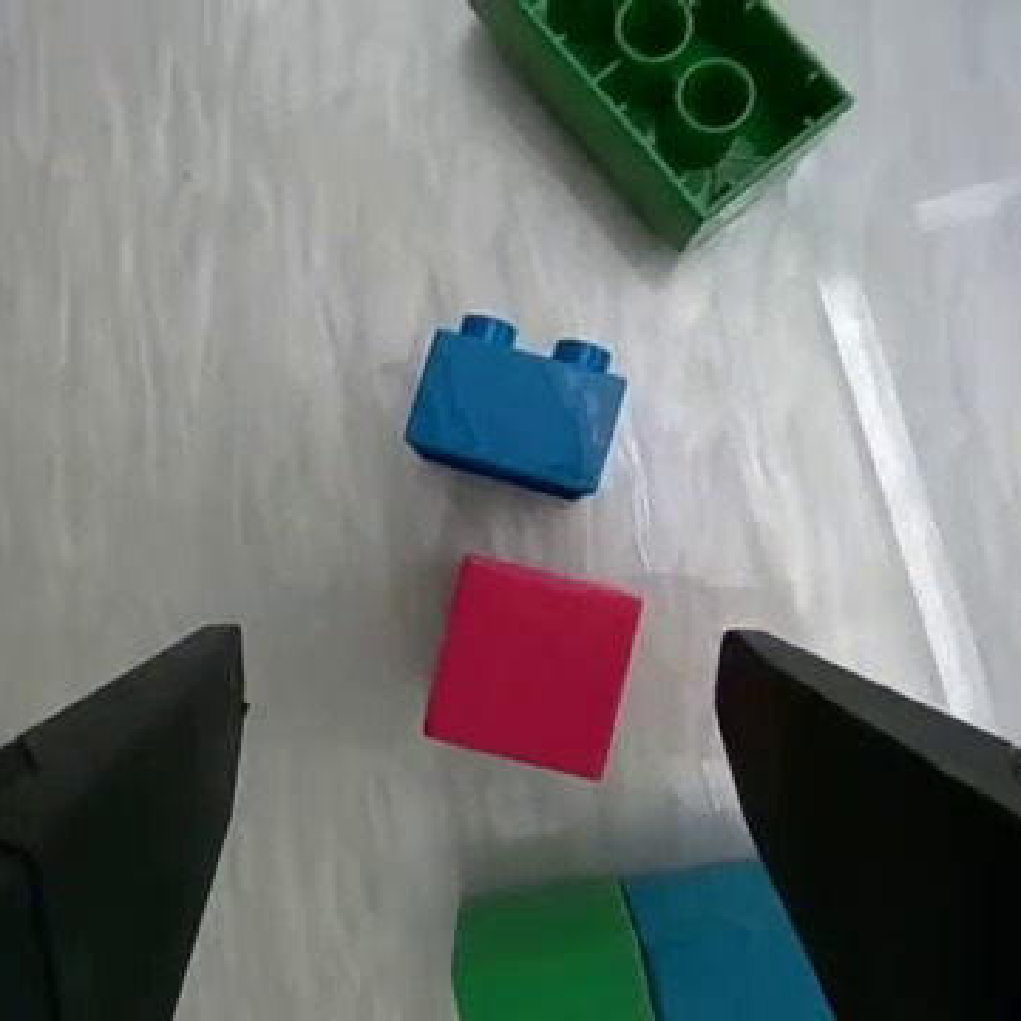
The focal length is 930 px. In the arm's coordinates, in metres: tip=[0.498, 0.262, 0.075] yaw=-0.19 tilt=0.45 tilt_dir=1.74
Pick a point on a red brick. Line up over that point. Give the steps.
Red brick: pixel (534, 667)
Going straight down, the gripper lands at: (513, 646)
Error right in the picture ~ 0.004 m
Error up in the picture ~ -0.003 m
Picture right, in the arm's axes = (cos(yaw), sin(yaw)) = (cos(-0.19), sin(-0.19)) = (0.982, -0.189)
Picture up, in the arm's axes = (-sin(yaw), cos(yaw)) = (0.189, 0.982)
Move = error right * picture right + error up * picture up = 0.004 * (0.982, -0.189) + (-0.003) * (0.189, 0.982) = (0.003, -0.004) m
Goal = tip + move = (0.498, 0.262) + (0.003, -0.004) = (0.501, 0.258) m
Length of the move = sqrt(0.003**2 + (-0.004)**2) = 0.005 m
Already lined up (within 0.02 m)? 0.005 < 0.02, so yes
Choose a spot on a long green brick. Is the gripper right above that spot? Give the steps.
Long green brick: pixel (667, 95)
Going straight down, the gripper lands at: (513, 646)
Error right in the picture ~ 0.027 m
Error up in the picture ~ 0.094 m
Picture right, in the arm's axes = (cos(yaw), sin(yaw)) = (cos(-0.19), sin(-0.19)) = (0.982, -0.189)
Picture up, in the arm's axes = (-sin(yaw), cos(yaw)) = (0.189, 0.982)
Move = error right * picture right + error up * picture up = 0.027 * (0.982, -0.189) + 0.094 * (0.189, 0.982) = (0.044, 0.087) m
Goal = tip + move = (0.498, 0.262) + (0.044, 0.087) = (0.542, 0.349) m
Length of the move = sqrt(0.044**2 + 0.087**2) = 0.097 m
Lined up (within 0.02 m)? 0.097 >= 0.02, so no
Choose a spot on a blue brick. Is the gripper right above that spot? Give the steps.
Blue brick: pixel (517, 404)
Going straight down, the gripper lands at: (513, 646)
Error right in the picture ~ 0.002 m
Error up in the picture ~ 0.038 m
Picture right, in the arm's axes = (cos(yaw), sin(yaw)) = (cos(-0.19), sin(-0.19)) = (0.982, -0.189)
Picture up, in the arm's axes = (-sin(yaw), cos(yaw)) = (0.189, 0.982)
Move = error right * picture right + error up * picture up = 0.002 * (0.982, -0.189) + 0.038 * (0.189, 0.982) = (0.009, 0.037) m
Goal = tip + move = (0.498, 0.262) + (0.009, 0.037) = (0.507, 0.299) m
Length of the move = sqrt(0.009**2 + 0.037**2) = 0.038 m
Lined up (within 0.02 m)? 0.038 >= 0.02, so no
